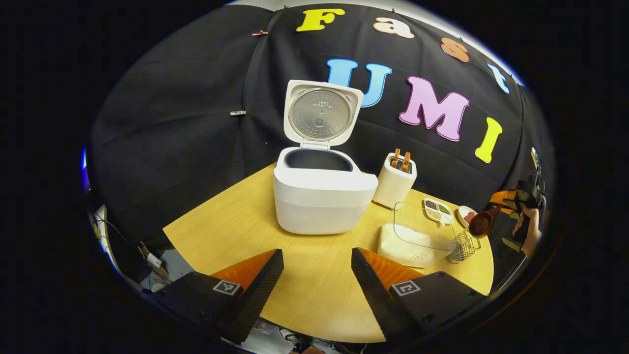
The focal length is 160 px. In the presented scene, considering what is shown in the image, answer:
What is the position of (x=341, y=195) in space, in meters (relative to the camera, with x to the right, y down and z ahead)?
(0.049, 0.031, 0.295)

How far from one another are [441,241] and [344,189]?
1.528 ft

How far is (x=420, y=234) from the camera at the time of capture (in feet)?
1.317

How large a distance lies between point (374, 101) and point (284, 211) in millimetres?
685

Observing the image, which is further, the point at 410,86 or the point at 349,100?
the point at 410,86

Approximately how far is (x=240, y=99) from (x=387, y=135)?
870mm

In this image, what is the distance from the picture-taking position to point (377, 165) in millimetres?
771

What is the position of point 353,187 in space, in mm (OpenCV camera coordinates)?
(71, 14, 291)

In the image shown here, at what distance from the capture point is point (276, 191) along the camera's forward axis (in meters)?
0.310

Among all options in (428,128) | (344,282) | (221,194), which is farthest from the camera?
(428,128)

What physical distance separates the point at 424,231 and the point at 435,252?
0.214 m

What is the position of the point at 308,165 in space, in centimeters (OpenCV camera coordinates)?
(-2.5, -5.9, 51.6)

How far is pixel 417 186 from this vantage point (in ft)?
2.350

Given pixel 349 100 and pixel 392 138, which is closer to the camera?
pixel 349 100

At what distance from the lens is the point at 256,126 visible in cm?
87.1

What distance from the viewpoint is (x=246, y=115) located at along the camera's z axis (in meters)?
0.828

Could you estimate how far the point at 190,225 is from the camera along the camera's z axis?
33.4cm

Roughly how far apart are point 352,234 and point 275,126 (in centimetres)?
77.5

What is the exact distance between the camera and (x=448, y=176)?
0.604 m

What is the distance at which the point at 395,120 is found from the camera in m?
0.632

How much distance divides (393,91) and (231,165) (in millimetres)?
1051

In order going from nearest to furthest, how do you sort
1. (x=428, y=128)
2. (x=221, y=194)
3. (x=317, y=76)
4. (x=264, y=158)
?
(x=221, y=194)
(x=428, y=128)
(x=317, y=76)
(x=264, y=158)

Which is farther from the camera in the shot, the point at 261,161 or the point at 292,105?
the point at 261,161
